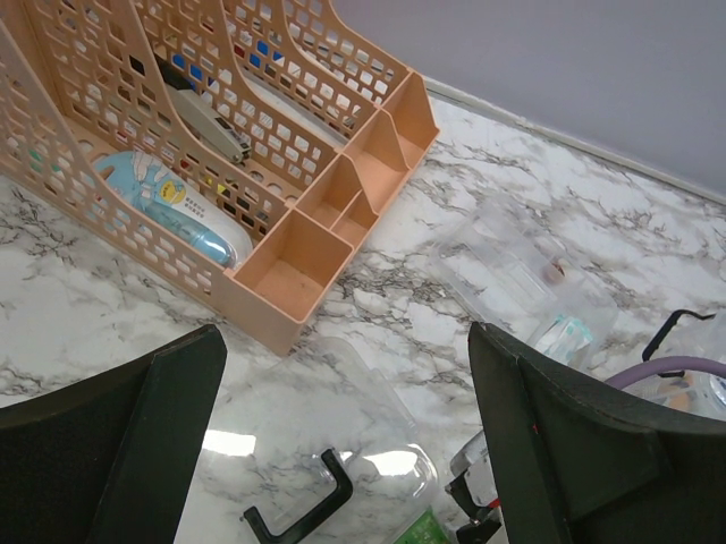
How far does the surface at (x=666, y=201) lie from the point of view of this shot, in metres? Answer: Estimated at 0.686 m.
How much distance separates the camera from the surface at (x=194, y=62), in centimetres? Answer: The depth is 42.1 cm.
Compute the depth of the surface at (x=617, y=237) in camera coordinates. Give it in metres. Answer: I'd say 0.611 m.
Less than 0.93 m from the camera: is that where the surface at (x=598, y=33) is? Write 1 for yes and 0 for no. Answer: 1
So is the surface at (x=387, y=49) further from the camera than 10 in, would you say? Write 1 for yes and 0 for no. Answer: 1
